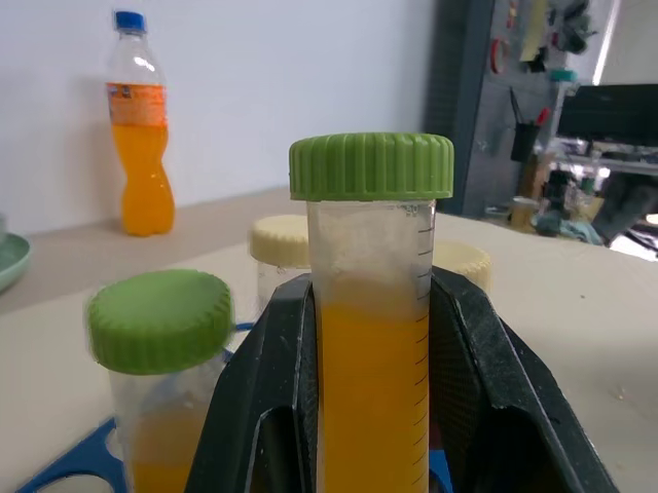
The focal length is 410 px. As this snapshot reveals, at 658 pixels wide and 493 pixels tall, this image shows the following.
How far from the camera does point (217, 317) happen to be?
0.347ft

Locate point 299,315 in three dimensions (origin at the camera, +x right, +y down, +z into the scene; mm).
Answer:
(-6, 13, 76)

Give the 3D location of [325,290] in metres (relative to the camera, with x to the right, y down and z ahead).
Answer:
(-0.001, 0.009, 0.084)

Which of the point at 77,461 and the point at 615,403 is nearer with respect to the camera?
the point at 77,461

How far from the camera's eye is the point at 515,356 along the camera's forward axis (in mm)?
63

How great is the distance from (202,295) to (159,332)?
0.02 meters

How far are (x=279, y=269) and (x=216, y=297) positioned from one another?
0.05 meters

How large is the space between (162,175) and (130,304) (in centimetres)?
43.1

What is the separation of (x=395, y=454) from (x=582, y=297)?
0.40 m

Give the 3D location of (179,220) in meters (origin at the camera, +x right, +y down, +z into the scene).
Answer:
(-0.213, -0.038, 0.564)

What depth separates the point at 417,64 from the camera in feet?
3.52

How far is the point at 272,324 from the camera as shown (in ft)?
0.24

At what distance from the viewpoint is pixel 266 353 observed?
0.07 m

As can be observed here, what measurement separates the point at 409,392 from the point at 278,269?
8.8 centimetres

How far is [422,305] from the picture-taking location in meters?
0.08

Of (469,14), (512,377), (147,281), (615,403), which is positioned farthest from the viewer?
(469,14)

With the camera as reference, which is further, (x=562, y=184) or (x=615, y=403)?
(x=562, y=184)

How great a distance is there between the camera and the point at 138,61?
438 mm

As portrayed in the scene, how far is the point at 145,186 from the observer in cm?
48.1

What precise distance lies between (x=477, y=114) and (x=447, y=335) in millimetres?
1055

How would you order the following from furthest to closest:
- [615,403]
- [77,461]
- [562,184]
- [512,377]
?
[562,184], [615,403], [77,461], [512,377]

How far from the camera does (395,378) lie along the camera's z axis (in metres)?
0.08

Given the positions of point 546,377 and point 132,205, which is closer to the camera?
point 546,377
